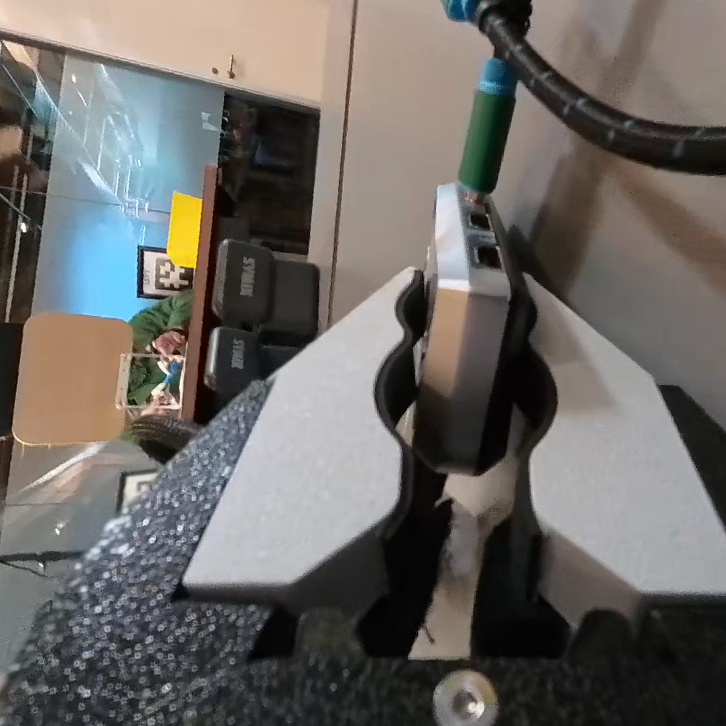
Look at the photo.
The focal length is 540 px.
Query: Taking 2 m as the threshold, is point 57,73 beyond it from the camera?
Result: yes
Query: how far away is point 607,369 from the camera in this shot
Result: 0.09 m
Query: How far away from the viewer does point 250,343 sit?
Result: 0.53 m
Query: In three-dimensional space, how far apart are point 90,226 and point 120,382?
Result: 2.52 m
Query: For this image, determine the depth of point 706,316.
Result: 0.09 m
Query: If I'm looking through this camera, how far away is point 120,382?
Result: 1.64 m
